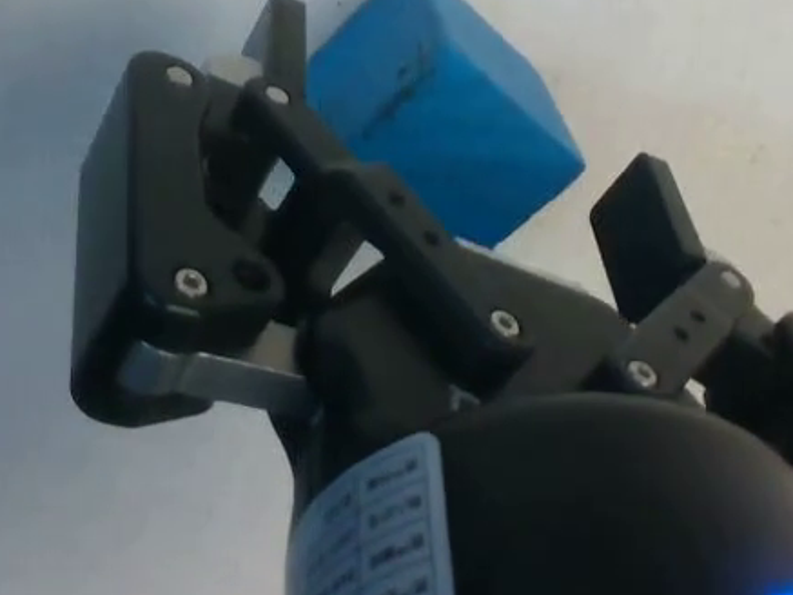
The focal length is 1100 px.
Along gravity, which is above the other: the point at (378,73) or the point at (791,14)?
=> point at (378,73)
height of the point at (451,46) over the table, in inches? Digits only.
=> 1.9
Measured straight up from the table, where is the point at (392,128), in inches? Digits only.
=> 2.1
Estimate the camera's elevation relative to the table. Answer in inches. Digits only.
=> 10.5
